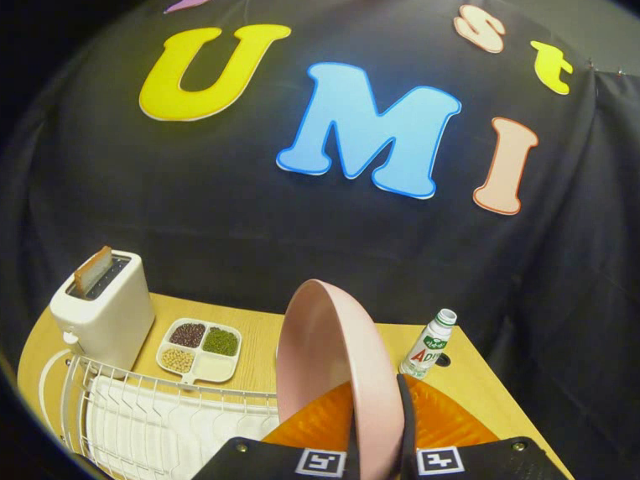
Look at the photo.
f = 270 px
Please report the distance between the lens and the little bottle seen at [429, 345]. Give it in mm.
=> 432 millimeters
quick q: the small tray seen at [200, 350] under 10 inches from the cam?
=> no
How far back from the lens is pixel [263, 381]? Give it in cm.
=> 42.9 centimeters
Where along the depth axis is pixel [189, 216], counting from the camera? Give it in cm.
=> 56.7 centimeters
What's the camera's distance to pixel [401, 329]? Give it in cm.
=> 69.0 centimeters
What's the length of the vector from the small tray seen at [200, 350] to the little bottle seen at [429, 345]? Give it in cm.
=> 43.2 centimeters
